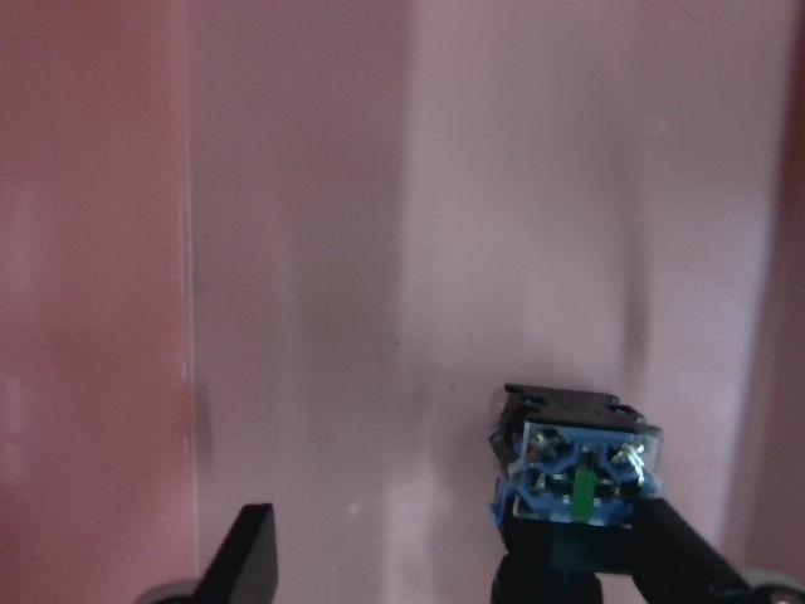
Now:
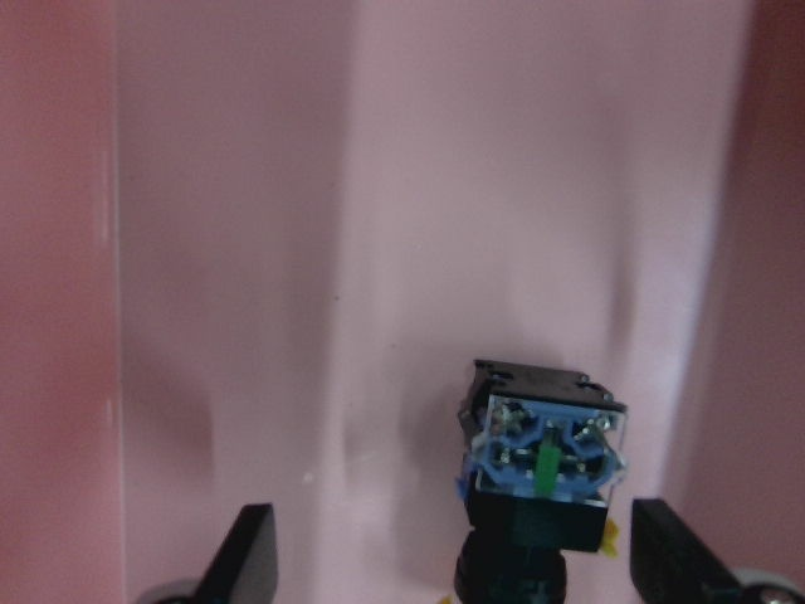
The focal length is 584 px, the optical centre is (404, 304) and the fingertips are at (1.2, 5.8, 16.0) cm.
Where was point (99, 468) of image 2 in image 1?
[176, 495]
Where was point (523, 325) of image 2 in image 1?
[553, 349]
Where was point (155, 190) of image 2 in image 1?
[225, 248]
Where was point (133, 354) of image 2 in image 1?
[207, 399]
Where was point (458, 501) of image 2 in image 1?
[492, 525]
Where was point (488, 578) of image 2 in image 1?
[524, 599]
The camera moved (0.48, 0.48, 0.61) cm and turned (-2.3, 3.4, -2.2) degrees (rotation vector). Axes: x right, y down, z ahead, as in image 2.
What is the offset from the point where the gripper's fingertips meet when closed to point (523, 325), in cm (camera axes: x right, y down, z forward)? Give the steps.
In image 1: (553, 349)
Lens distortion: small
With the camera's turn undone = (553, 349) rotated by (2.3, -3.4, 2.2) degrees = (515, 330)
Shift in x = 515 - 523 = -8 px, too small to triangulate
Depth by eye ≈ 16.0 cm
Right of the camera = (x - centre x) × depth / focal length = (523 - 404) × 16.0 / 584 = 3.3 cm
Down from the camera = (y - centre y) × depth / focal length = (325 - 304) × 16.0 / 584 = 0.6 cm
Offset = (right, down, depth) - fingertips = (3.3, 0.6, 16.0) - (1.2, 5.8, 16.0) = (2.1, -5.2, 0.0) cm
Is that point where the fingertips would close? no
